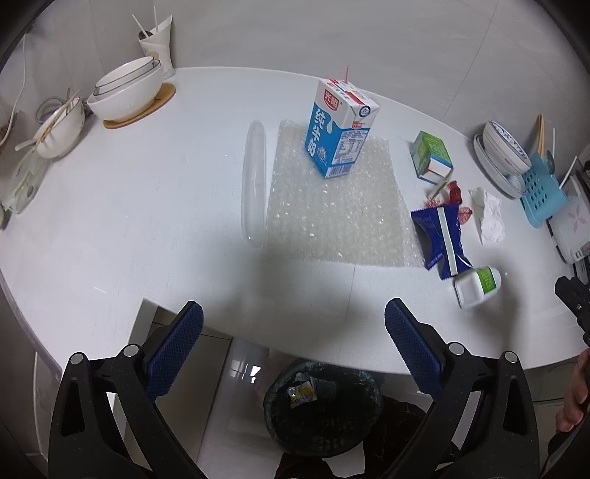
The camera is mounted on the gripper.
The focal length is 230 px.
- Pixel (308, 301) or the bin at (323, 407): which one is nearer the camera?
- Pixel (308, 301)
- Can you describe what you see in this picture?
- I see a white countertop with a carton, bubble wrap, bowls and some small packages on it, with a lined bin on the floor below and two gripper arms in front.
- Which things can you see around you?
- Carton, bubble wrap, bowls, small packages, white bottle, utensil holder, bin.
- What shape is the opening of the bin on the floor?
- It is roughly round.
